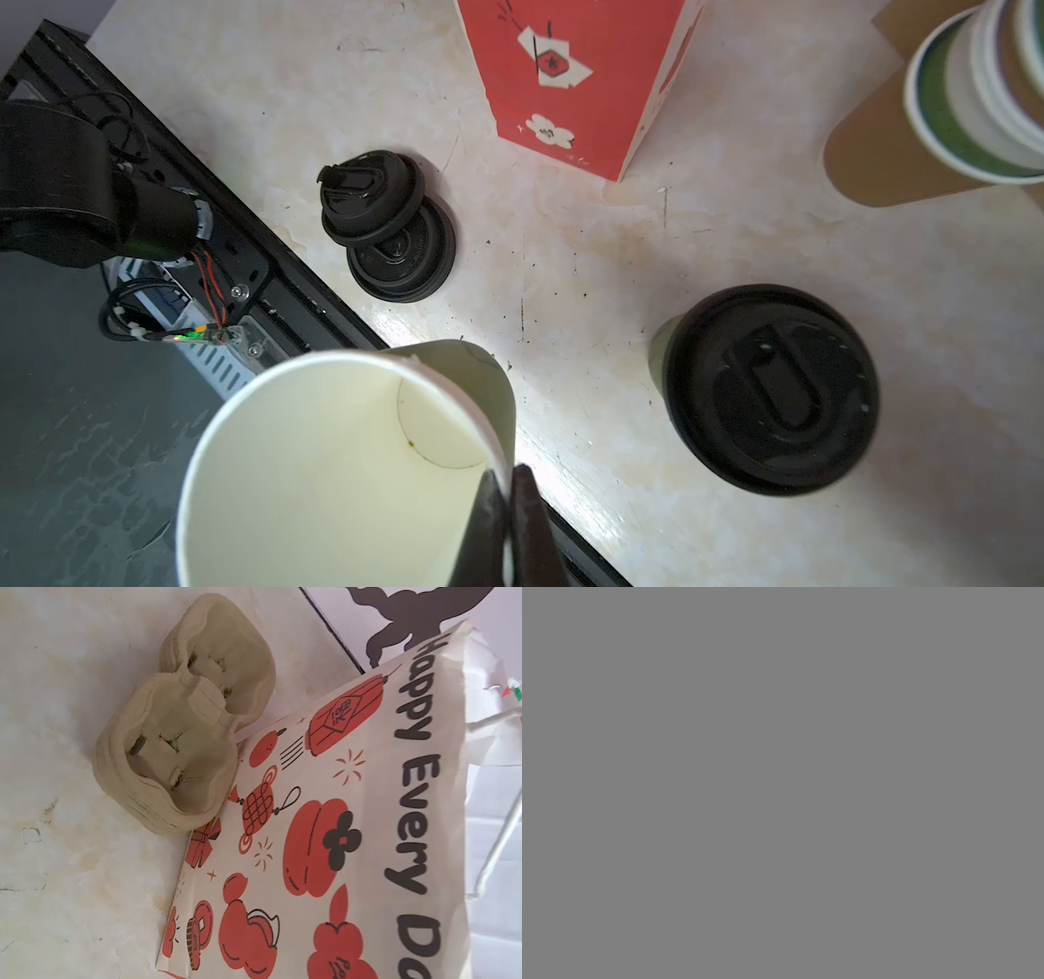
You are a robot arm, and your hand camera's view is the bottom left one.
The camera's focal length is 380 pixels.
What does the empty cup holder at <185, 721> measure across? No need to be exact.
Approx. 95 millimetres.
